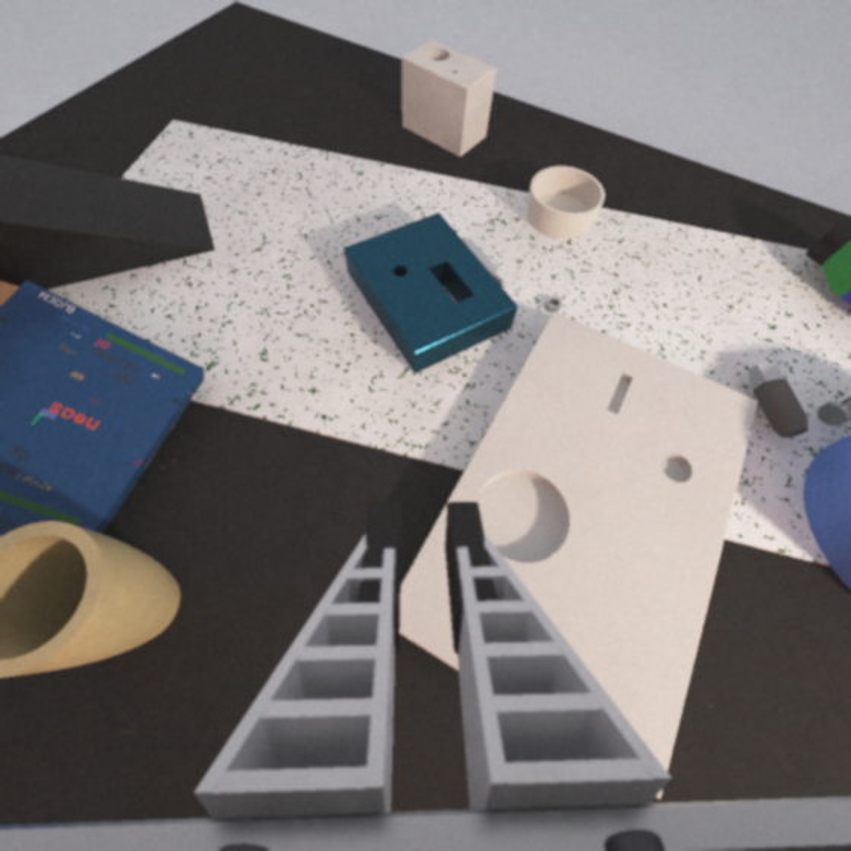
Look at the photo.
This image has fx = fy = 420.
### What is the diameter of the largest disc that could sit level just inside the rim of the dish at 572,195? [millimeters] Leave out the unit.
49

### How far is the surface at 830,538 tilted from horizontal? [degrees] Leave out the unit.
90

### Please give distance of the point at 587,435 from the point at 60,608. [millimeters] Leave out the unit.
252

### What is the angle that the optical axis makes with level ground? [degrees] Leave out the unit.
64

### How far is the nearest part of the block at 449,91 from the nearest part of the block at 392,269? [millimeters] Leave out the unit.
101

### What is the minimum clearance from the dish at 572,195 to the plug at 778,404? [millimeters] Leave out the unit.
145

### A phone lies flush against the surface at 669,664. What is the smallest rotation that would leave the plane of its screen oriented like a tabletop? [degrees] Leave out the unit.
0

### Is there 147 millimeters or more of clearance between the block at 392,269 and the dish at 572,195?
No.

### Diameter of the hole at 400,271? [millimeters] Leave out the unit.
9

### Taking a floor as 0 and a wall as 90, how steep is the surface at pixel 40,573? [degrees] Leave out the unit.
87

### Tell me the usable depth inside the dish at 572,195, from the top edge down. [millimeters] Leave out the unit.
19

